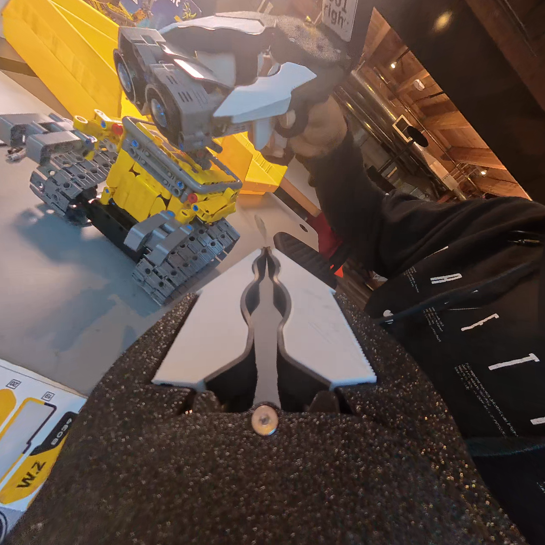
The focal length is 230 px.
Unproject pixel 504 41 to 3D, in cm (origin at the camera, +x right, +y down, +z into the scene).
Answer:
(267.7, -266.1, 269.8)

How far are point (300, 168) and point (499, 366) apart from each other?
1174mm

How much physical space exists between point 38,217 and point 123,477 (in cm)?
25.8

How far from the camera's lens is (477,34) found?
2.760m

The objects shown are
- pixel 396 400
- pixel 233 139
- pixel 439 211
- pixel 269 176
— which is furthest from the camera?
pixel 269 176

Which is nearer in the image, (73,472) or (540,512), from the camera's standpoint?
(73,472)

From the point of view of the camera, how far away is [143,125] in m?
0.184

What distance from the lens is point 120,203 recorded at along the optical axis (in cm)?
20.8

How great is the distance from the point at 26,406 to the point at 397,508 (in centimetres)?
18.6

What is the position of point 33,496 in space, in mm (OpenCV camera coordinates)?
(-116, 109, 112)

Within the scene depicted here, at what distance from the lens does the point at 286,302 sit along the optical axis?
94mm

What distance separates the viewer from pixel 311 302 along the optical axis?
9.2 centimetres

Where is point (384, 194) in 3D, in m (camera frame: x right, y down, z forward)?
(0.199, -0.139, 0.415)

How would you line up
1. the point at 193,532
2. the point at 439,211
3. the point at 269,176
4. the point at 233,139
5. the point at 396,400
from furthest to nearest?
the point at 269,176 > the point at 233,139 > the point at 439,211 > the point at 396,400 > the point at 193,532

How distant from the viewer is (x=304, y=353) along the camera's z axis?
0.072 metres

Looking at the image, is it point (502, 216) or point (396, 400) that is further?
point (502, 216)

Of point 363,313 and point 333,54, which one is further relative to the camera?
point 333,54

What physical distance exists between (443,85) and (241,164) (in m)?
4.110

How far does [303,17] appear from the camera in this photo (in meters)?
4.362

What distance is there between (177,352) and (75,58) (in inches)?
16.81

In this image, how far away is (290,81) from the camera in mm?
180

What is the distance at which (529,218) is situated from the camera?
0.288 metres

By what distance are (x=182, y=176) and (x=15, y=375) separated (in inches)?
6.44
